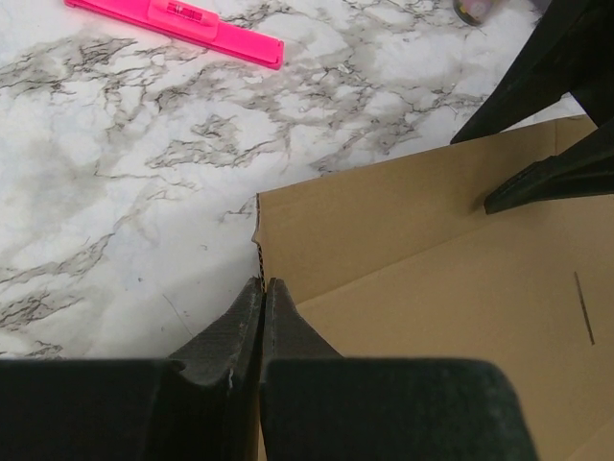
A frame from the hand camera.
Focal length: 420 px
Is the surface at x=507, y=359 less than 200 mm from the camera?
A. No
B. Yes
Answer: A
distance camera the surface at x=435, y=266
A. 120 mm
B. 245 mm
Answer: B
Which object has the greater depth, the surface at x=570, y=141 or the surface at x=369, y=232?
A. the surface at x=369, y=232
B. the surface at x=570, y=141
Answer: B
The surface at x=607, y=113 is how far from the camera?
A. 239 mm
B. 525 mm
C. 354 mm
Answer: A
